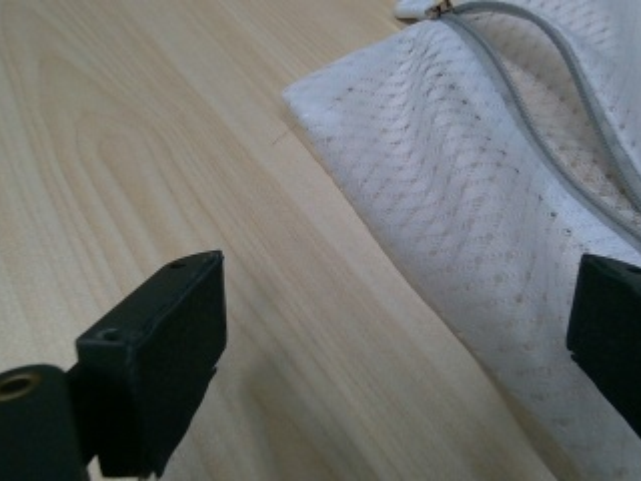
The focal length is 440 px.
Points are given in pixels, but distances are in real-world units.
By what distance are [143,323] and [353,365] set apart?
0.060m

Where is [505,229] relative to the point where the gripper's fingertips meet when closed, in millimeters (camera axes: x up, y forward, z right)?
(10, 5, 33)

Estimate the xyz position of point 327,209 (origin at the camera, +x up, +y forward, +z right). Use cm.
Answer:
(0.9, 13.2, 0.2)

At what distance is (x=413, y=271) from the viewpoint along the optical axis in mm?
120

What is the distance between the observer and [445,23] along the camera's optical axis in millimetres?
151

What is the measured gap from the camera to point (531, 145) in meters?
0.133

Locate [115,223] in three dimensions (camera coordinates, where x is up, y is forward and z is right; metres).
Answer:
(0.005, 0.134, -0.061)

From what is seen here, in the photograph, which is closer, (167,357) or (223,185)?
(167,357)

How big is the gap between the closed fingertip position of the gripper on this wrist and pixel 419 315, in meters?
0.016

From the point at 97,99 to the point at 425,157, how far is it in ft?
0.386

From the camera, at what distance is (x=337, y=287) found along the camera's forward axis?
0.392 feet

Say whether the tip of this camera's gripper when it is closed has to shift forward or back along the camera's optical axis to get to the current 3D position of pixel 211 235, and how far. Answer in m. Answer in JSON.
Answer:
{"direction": "forward", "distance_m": 0.019}

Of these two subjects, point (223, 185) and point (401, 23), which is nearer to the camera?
point (223, 185)

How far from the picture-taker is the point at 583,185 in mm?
129

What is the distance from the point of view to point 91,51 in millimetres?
174

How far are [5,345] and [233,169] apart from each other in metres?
0.077

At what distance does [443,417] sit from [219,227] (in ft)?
0.264

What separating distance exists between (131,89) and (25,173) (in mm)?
45

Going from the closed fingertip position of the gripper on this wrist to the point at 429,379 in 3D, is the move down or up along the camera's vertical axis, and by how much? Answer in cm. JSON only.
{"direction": "down", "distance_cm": 2.8}

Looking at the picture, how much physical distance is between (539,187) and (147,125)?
0.130 meters

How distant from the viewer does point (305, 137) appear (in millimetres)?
147

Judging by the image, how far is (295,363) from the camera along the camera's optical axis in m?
0.110

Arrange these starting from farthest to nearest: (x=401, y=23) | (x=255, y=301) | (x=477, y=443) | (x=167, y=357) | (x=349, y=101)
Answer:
(x=401, y=23)
(x=349, y=101)
(x=255, y=301)
(x=477, y=443)
(x=167, y=357)

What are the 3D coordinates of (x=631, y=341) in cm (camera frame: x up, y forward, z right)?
(-1.7, 6.9, 5.3)

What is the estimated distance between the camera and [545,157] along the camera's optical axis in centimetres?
13.2

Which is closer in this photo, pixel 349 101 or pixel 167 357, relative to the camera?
pixel 167 357

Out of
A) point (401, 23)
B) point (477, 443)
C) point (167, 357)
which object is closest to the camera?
point (167, 357)
